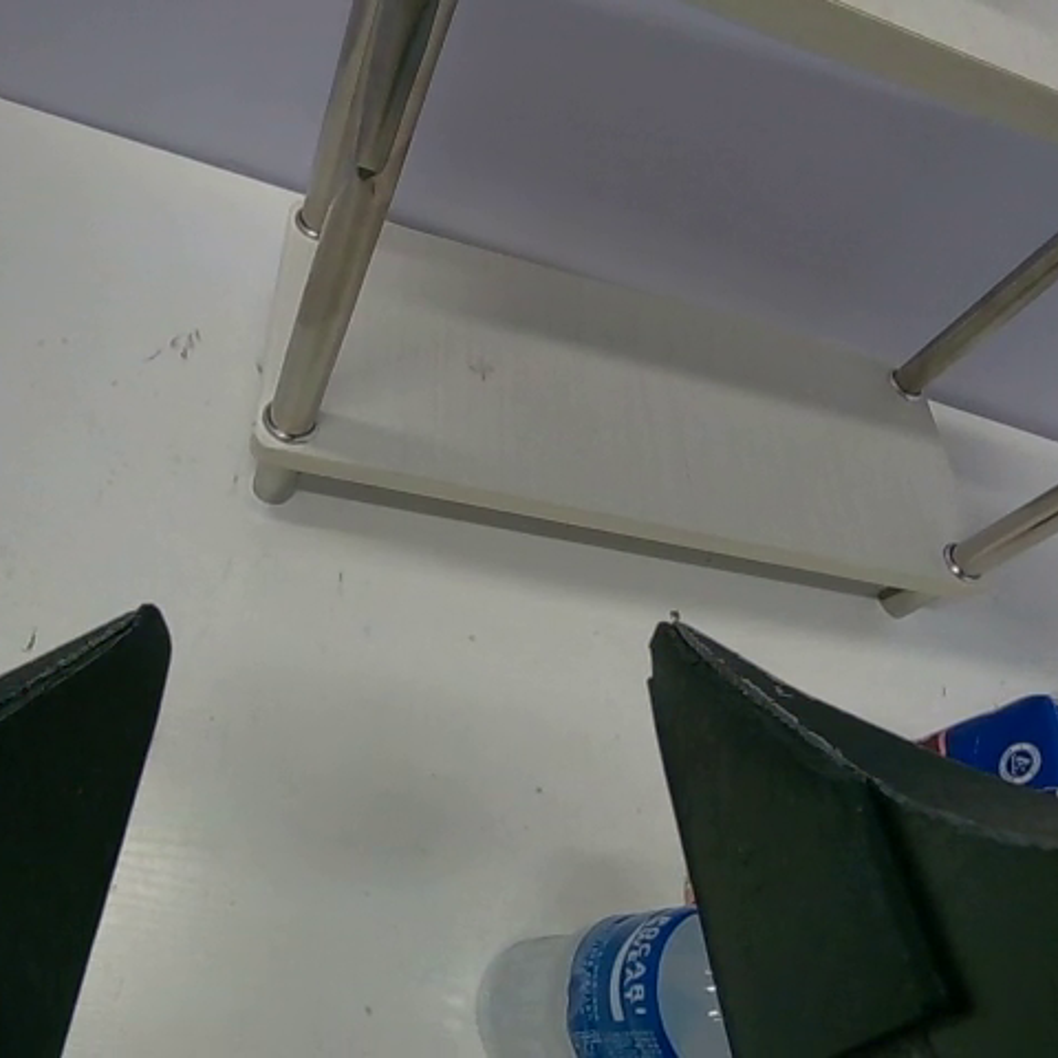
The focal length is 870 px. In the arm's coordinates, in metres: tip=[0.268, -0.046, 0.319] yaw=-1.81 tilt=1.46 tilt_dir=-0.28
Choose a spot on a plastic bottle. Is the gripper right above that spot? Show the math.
Plastic bottle: pixel (611, 990)
Going straight down, the gripper lands at: (208, 909)
Gap right in the image: about 0.137 m
Gap up in the image: about -0.037 m
Image right, in the arm's axes = (cos(yaw), sin(yaw)) = (cos(-1.81), sin(-1.81)) = (-0.237, -0.972)
Image up, in the arm's axes = (-sin(yaw), cos(yaw)) = (0.972, -0.237)
Move = gap right * image right + gap up * image up = 0.137 * (-0.237, -0.972) + (-0.037) * (0.972, -0.237) = (-0.068, -0.124) m
Goal = tip + move = (0.268, -0.046) + (-0.068, -0.124) = (0.200, -0.170) m
Length of the move = sqrt((-0.068)^2 + (-0.124)^2) = 0.141 m
Lined up (within 0.02 m)? 0.141 >= 0.02, so no
